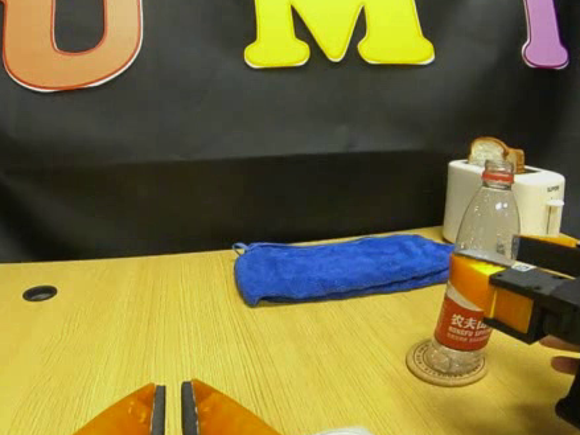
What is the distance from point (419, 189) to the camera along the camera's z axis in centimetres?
76.0

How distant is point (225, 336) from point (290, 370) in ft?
0.319

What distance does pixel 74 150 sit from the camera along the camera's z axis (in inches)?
24.36

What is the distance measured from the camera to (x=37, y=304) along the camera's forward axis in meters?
0.484

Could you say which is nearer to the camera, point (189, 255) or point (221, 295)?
point (221, 295)

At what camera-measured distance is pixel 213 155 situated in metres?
0.664

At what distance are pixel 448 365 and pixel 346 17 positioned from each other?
1.979 feet

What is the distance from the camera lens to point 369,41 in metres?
0.660

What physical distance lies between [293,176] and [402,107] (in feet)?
0.777

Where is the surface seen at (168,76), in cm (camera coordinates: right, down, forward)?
(-18.6, -26.2, 62.9)

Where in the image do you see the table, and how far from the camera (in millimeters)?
(74,352), 389 millimeters

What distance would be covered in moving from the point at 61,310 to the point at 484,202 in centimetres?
50.3

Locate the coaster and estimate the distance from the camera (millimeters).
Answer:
[418,364], 391 millimeters

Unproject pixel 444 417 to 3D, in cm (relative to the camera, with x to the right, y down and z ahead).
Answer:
(14.6, 18.9, 31.2)

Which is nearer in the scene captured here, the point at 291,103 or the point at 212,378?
the point at 212,378

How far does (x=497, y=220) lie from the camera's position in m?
0.322

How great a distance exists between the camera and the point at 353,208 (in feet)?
2.455

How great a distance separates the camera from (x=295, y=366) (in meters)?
0.402

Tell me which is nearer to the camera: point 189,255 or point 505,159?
point 505,159

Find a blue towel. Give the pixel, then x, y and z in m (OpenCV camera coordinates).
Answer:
[341, 267], at (0.075, 0.079, 0.590)
